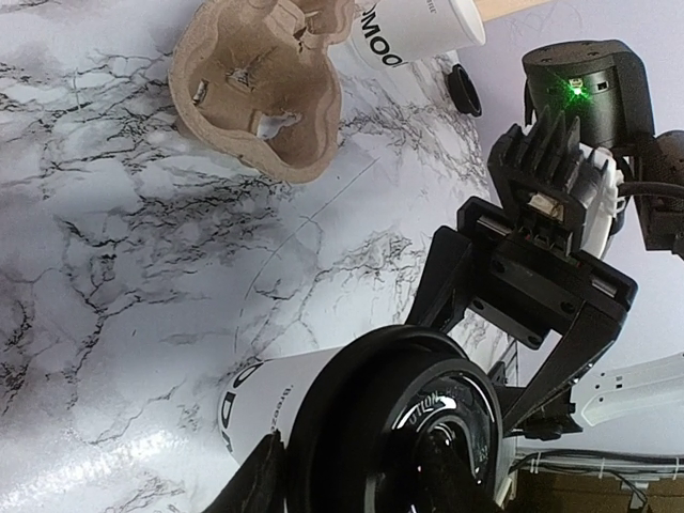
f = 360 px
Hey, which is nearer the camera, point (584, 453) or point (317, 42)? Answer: Point (317, 42).
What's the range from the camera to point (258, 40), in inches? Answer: 7.0 inches.
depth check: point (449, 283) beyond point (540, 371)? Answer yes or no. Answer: Yes.
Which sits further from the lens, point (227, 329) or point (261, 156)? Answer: Point (227, 329).
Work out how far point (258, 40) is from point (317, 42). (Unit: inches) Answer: 1.8 inches.
